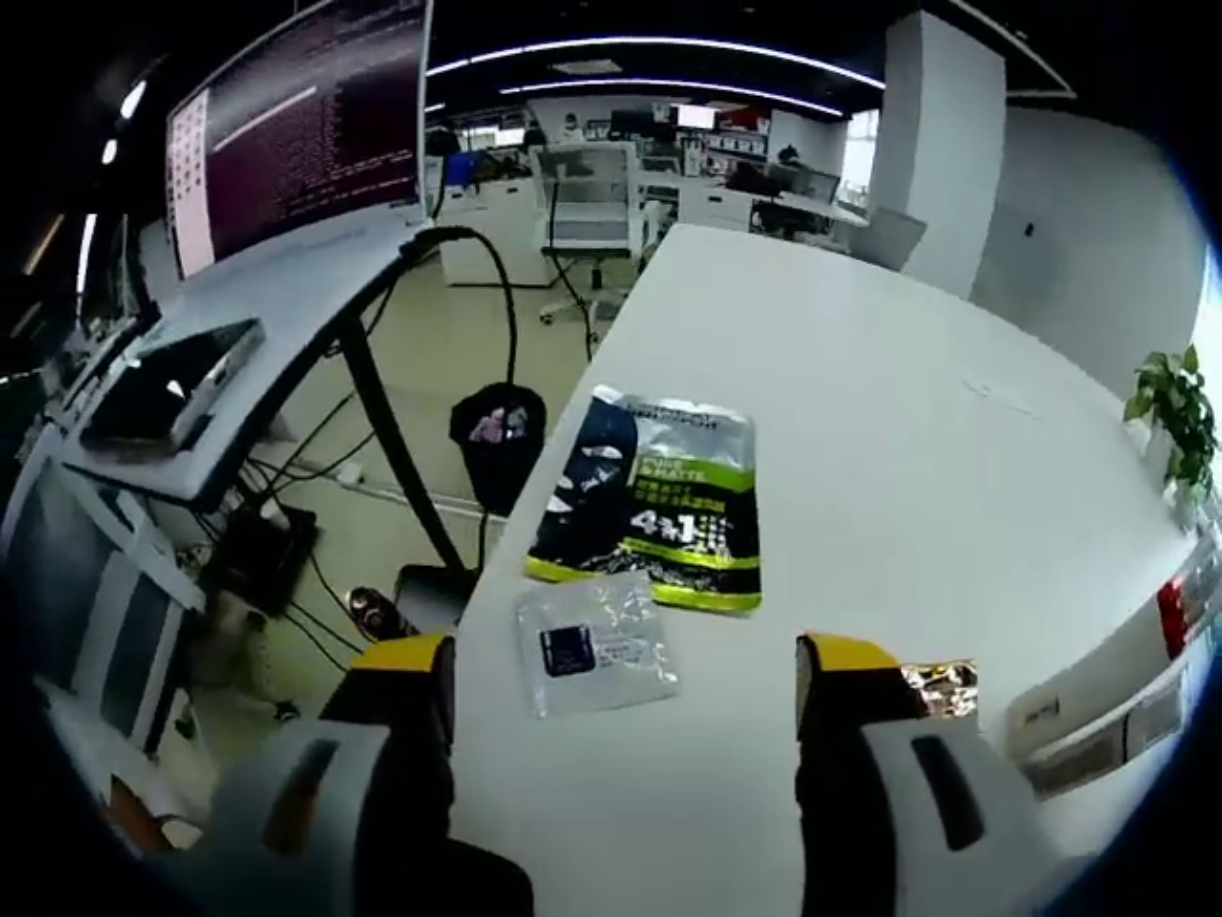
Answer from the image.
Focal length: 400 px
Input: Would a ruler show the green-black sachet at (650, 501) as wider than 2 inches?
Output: Yes
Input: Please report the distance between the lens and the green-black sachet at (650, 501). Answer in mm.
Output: 227 millimeters
